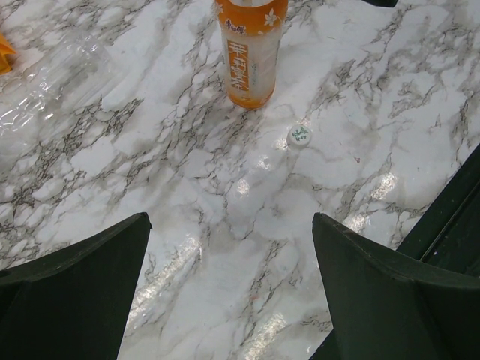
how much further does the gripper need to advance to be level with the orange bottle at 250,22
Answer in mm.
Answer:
182 mm
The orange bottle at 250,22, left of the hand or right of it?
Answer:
right
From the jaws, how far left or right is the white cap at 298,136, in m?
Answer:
right by 0.081 m
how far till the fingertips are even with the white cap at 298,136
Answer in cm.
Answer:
21.2 cm
